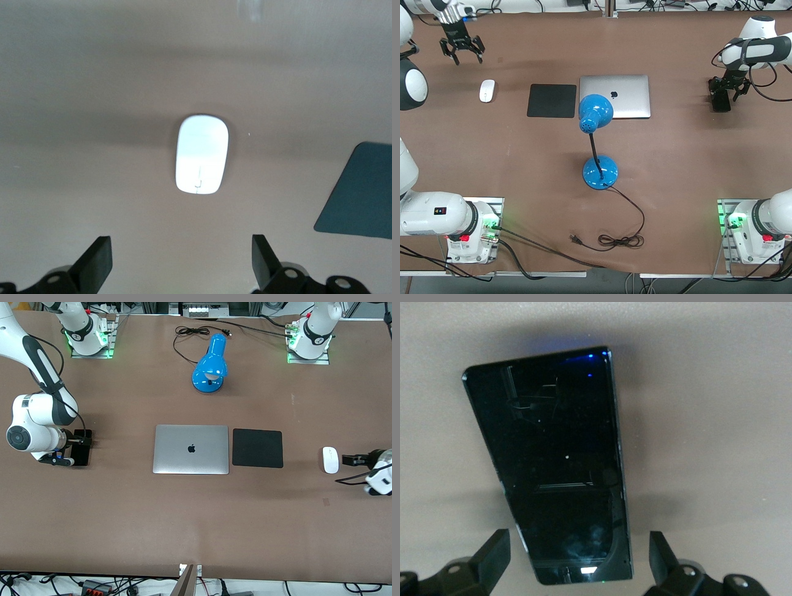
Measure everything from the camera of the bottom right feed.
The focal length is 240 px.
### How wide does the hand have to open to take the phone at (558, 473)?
About 6.7 centimeters, judging by the image.

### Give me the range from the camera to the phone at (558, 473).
Maybe 12.6 centimeters.

